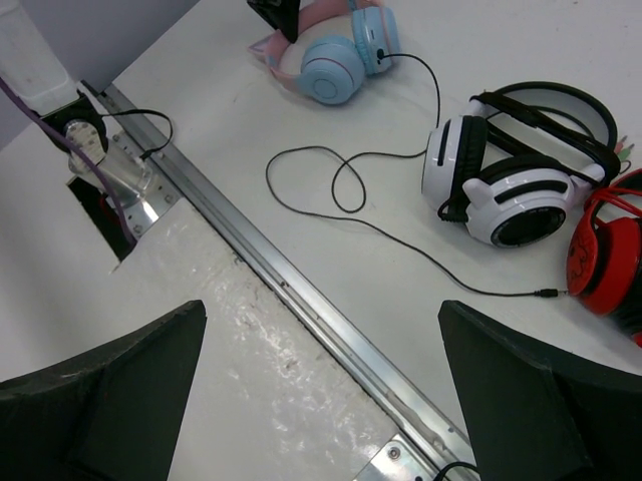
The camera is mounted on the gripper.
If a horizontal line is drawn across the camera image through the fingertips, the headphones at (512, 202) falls above it.
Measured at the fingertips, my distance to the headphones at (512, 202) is 25 cm.
